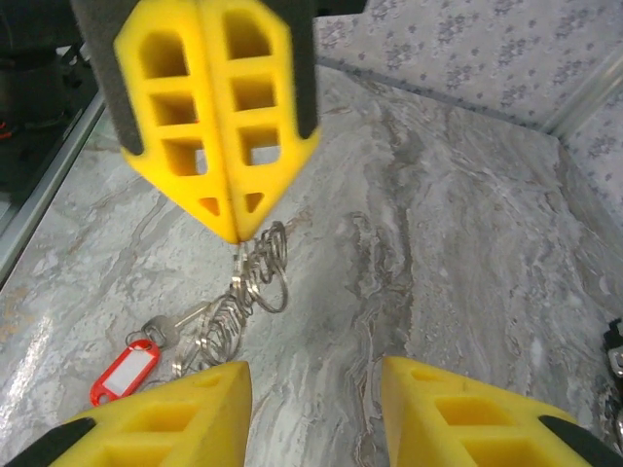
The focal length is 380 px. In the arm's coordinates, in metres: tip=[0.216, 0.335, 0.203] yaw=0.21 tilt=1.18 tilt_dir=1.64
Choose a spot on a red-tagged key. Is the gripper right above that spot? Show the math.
Red-tagged key: at (127, 372)
Going straight down, the gripper lands: below the image
Gap right in the image ≈ -0.065 m
Gap up in the image ≈ 0.059 m
Image right, in the arm's axes = (cos(yaw), sin(yaw)) = (cos(0.21), sin(0.21)) = (0.978, 0.208)
Image up, in the arm's axes = (-sin(yaw), cos(yaw)) = (-0.208, 0.978)
Move = gap right × image right + gap up × image up = -0.065 × (0.978, 0.208) + 0.059 × (-0.208, 0.978) = (-0.076, 0.044) m
New position = tip + move = (0.216, 0.335) + (-0.076, 0.044) = (0.140, 0.379) m
Length of the move = √((-0.076)² + 0.044²) = 0.088 m
Lined up (within 0.02 m)? 0.088 ≥ 0.02, so no
